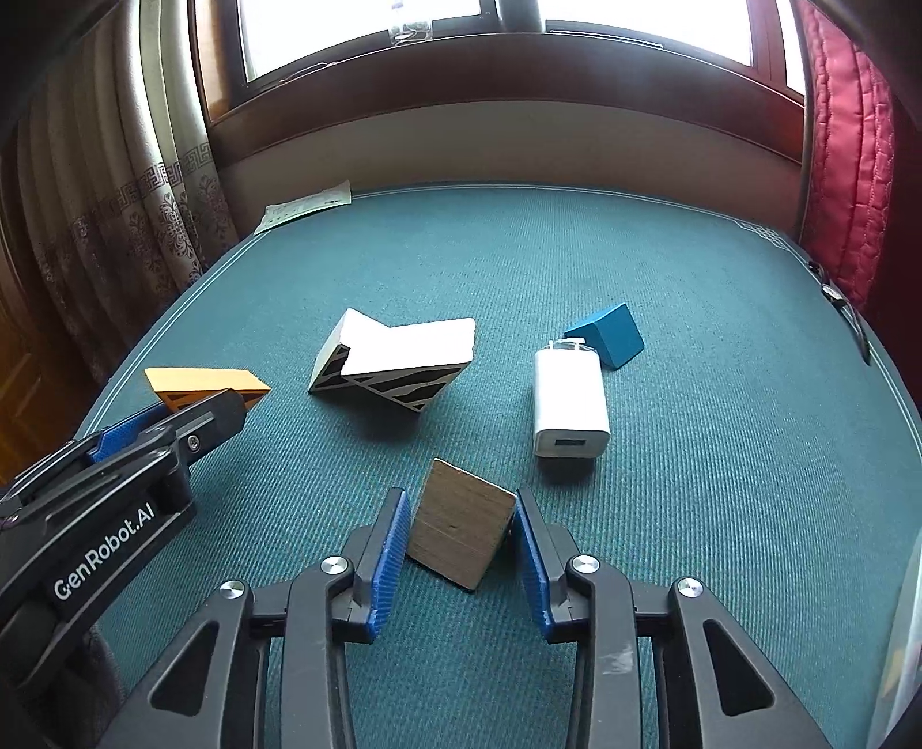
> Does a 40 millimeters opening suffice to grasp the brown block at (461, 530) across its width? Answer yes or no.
yes
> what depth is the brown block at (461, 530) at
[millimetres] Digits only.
109
